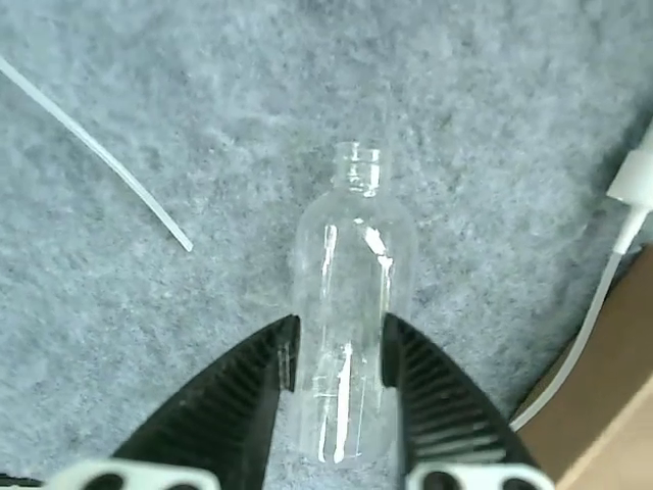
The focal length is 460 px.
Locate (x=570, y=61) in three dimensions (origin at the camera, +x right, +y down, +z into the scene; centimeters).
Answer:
(7.8, -6.1, 15.4)

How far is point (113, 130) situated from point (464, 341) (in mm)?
155

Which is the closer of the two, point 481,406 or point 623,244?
point 481,406

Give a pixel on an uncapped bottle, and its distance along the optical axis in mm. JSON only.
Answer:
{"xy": [347, 265], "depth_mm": 164}

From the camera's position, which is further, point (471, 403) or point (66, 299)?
point (66, 299)

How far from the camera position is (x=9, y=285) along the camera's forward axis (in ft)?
0.588

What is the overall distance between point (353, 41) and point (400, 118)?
0.096ft

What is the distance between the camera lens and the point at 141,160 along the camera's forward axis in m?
0.162

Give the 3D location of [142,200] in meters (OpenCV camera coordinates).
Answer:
(-0.071, -0.016, 0.167)

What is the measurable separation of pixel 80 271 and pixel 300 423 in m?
0.109

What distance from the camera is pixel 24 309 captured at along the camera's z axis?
183 mm

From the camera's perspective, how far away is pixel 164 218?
170mm

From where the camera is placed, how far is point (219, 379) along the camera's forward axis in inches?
3.94

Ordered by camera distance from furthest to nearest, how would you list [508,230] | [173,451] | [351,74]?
[508,230], [351,74], [173,451]

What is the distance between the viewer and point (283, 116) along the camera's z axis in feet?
0.518

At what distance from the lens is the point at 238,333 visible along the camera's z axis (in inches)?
7.40

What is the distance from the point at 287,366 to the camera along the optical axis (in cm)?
11.8

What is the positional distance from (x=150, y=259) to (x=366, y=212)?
0.278 ft
